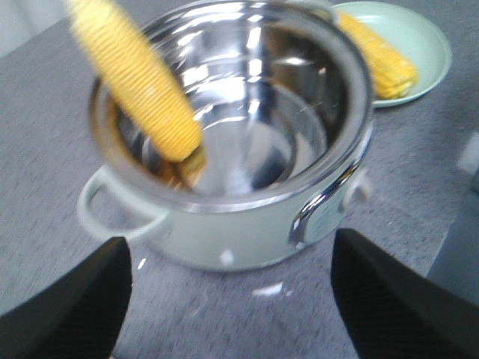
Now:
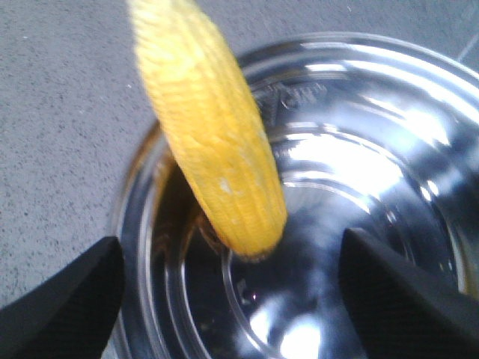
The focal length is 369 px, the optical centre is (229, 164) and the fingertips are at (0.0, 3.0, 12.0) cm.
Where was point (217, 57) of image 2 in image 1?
[117, 9]
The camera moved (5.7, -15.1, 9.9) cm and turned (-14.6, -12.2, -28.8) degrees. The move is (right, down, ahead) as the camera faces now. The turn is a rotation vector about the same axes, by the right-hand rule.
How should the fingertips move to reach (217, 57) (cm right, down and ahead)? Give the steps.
Same point in image 1: (117, 9)
Lens distortion: small
With the camera's turn undone = (117, 9) rotated by (14.6, 12.2, 28.8) degrees = (310, -132)
Shift in y = -132 - 57 = -189 px
Pixels from centre = -132 - 164 = -296 px
Depth = (focal length * move down - pixels from centre * move ahead) / shift = (369 * (-15.1) - (-296) * 9.9) / (-189) = (-5571.9 - (-2930.4)) / (-189) = -2641.5 / (-189) = 14.0 cm
Right of the camera = (x - centre x) * depth / focal length = (217 - 229) * 14.0 / 369 = -0.5 cm
Down from the camera = (y - centre y) * depth / focal length = (57 - 164) * 14.0 / 369 = -4.1 cm
Offset = (right, down, depth) - fingertips = (-0.5, -4.1, 14.0) - (0.0, 3.0, 12.0) = (-0.5, -7.1, 2.0) cm
Between the fingers? no
